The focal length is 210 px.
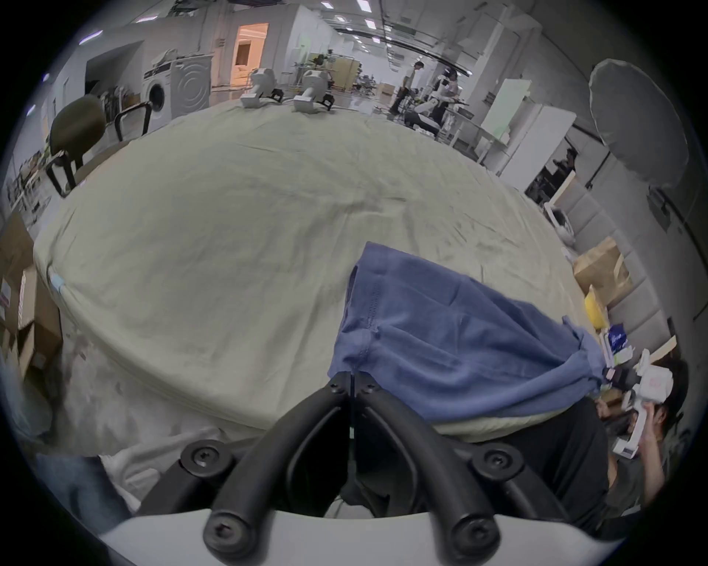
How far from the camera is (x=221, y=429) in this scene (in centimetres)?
11.0

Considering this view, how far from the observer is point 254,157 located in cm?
29.3

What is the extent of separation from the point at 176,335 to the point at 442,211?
40.8 cm

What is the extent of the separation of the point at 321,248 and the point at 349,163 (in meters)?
0.234

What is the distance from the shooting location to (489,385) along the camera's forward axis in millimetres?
166

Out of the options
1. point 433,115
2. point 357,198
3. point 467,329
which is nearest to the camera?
point 467,329

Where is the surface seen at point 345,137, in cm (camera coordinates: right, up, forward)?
(-2.1, 37.3, 45.0)

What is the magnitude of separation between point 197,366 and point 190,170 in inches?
12.50

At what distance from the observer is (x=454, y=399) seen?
15.5cm

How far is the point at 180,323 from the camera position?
130 mm

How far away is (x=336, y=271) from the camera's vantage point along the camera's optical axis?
0.201 m

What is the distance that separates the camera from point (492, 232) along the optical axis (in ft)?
1.220

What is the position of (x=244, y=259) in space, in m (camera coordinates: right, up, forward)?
(-0.103, 0.023, 0.181)

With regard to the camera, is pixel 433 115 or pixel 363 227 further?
pixel 433 115

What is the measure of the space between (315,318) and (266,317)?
3.9 cm

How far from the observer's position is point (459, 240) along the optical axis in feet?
0.990

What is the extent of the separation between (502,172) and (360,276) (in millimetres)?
4034

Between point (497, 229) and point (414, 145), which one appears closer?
point (497, 229)

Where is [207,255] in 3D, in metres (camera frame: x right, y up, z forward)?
(-0.143, 0.027, 0.170)

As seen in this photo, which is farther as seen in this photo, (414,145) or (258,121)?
(414,145)

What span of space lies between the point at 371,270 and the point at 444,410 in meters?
0.146

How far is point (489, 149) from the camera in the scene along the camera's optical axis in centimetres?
313.4

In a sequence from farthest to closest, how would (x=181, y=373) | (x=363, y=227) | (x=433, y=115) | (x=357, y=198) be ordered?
(x=433, y=115), (x=357, y=198), (x=363, y=227), (x=181, y=373)
